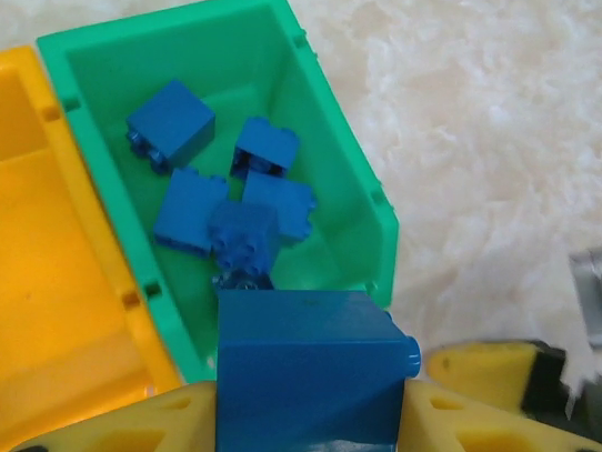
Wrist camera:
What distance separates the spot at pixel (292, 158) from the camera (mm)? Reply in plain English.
240mm or so.
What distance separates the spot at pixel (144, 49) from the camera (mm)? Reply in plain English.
216mm or so.
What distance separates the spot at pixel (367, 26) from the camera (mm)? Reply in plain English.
331mm or so.
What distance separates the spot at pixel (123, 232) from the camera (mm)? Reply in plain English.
183mm or so.
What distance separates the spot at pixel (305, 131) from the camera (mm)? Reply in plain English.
244mm or so.
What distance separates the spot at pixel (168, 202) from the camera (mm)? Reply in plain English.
234mm or so.
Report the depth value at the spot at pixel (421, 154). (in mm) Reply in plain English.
Maybe 316mm.
